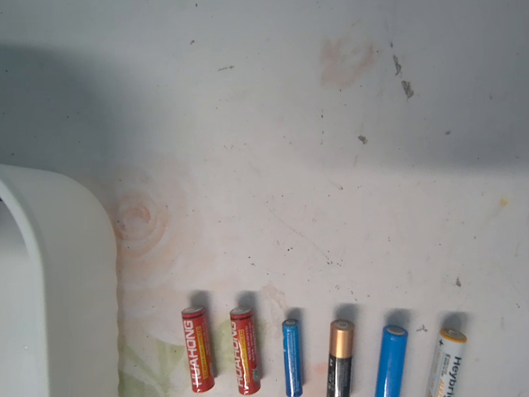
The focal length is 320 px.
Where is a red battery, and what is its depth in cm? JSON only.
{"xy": [240, 315], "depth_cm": 18.8}
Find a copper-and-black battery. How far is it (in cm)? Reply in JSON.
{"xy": [343, 327], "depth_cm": 18.3}
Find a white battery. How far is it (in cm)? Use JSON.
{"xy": [452, 341], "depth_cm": 17.5}
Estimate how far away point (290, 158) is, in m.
0.184
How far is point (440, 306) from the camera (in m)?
0.186
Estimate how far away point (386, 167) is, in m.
0.179
